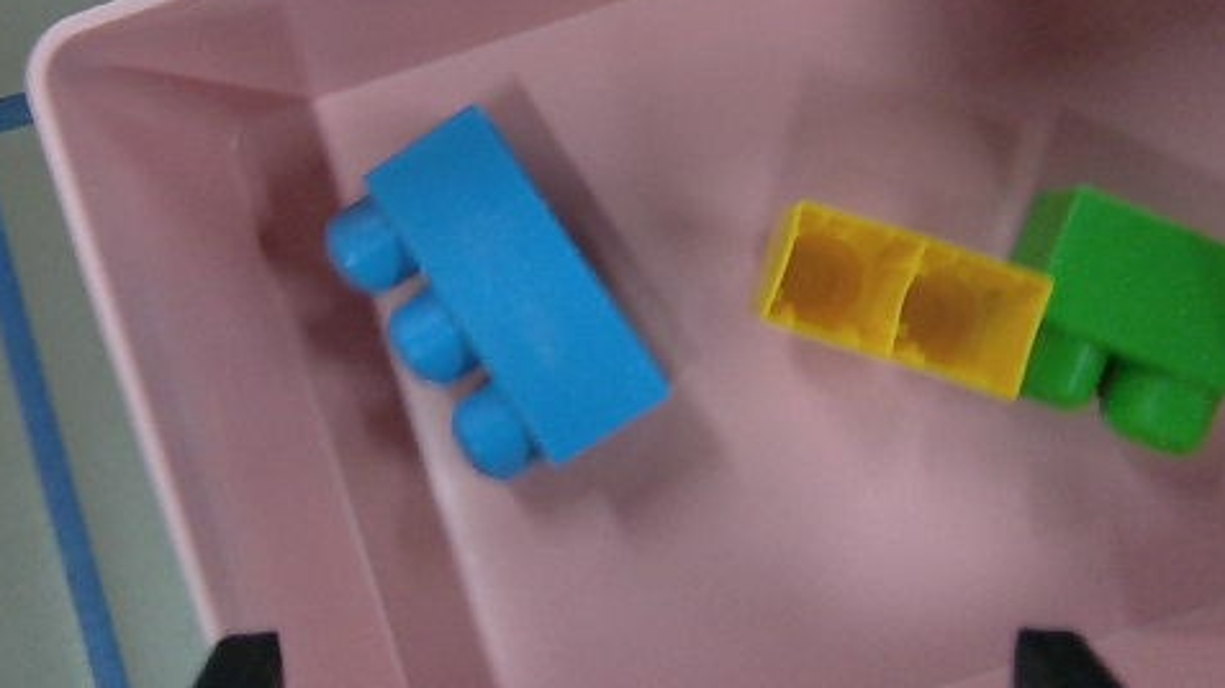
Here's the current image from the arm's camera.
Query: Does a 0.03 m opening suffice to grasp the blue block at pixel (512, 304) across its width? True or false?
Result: false
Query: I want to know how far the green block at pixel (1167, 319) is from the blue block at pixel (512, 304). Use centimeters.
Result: Just about 17.0 cm.
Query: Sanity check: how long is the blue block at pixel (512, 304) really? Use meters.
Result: Somewhere around 0.093 m.
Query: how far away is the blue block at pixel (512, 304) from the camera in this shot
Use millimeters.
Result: I'd say 317 mm.
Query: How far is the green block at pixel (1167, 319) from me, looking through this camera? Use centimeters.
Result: Roughly 30.8 cm from the viewpoint.
